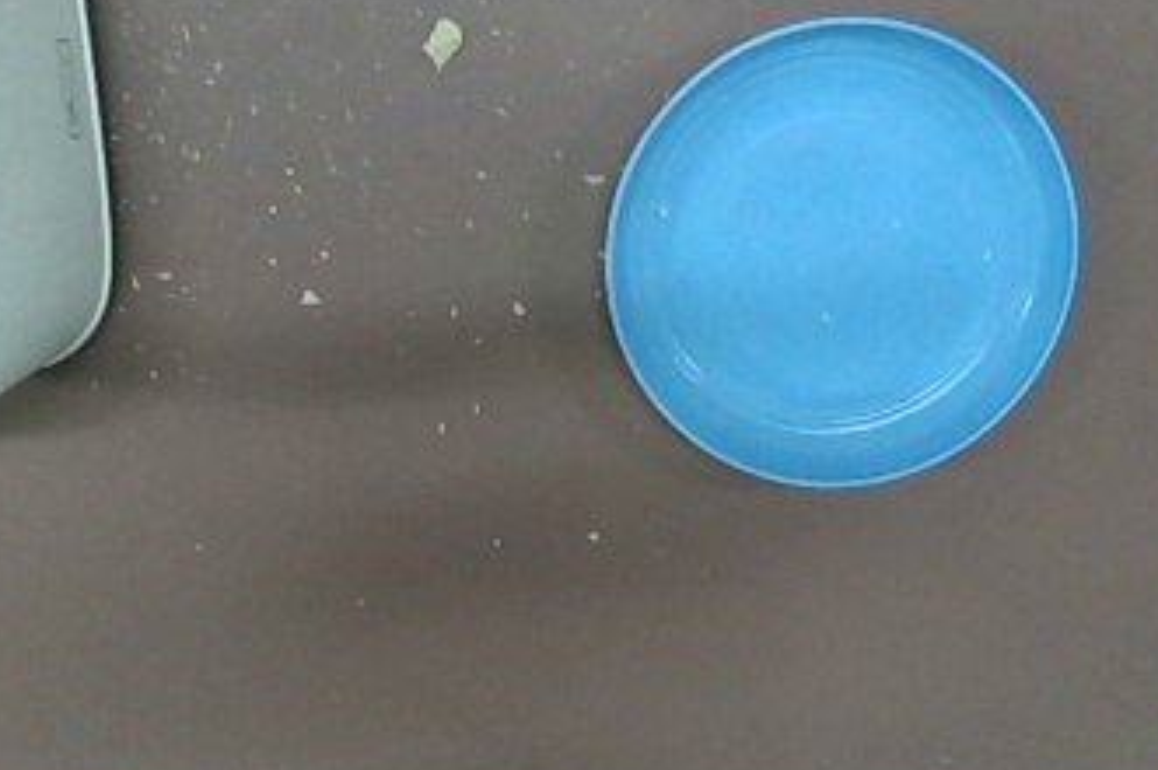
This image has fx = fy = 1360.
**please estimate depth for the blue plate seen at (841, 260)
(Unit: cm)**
58.5 cm

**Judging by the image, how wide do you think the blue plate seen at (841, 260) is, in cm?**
19.9 cm

